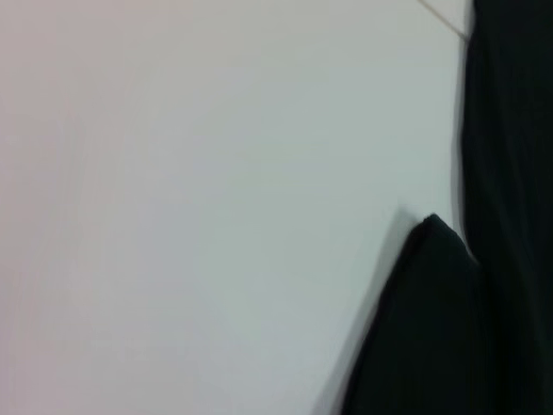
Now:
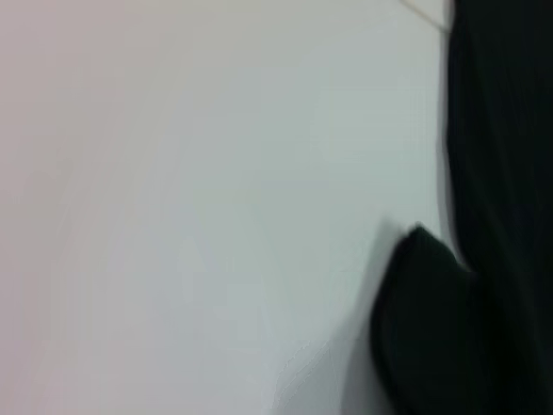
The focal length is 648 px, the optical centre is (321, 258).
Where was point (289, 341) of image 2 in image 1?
[306, 313]
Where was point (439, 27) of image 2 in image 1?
[459, 33]
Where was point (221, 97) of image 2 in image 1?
[253, 75]
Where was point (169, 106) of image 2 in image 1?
[205, 78]
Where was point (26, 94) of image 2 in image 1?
[73, 50]
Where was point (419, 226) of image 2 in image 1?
[433, 214]
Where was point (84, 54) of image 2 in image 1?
[129, 20]
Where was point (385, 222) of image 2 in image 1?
[400, 210]
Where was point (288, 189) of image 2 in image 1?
[311, 169]
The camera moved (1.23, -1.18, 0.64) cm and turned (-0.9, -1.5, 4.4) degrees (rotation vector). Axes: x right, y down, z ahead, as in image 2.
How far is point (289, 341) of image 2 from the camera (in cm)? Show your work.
In image 1: (306, 313)
Lens distortion: small
With the camera's turn undone = (306, 313) rotated by (0.9, 1.5, -4.4) degrees = (327, 303)
Parallax in x = 327 - 289 = 38 px
Pixels from centre = 327 - 321 = 6 px
Depth = (focal length * move right - pixels from centre * move ahead) / parallax = (648 * 1.23 - 6 * 0.64) / 38 = (797.04 - 3.84) / 38 = 793.2 / 38 = 20.9 cm
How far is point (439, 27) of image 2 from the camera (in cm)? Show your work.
In image 1: (459, 33)
Lens distortion: small
With the camera's turn undone = (459, 33) rotated by (0.9, 1.5, -4.4) degrees = (459, 10)
Parallax in x = 459 - 439 = 20 px
Pixels from centre = 459 - 321 = 138 px
Depth = (focal length * move right - pixels from centre * move ahead) / parallax = (648 * 1.23 - 138 * 0.64) / 20 = (797.04 - 88.32) / 20 = 708.72 / 20 = 35.4 cm
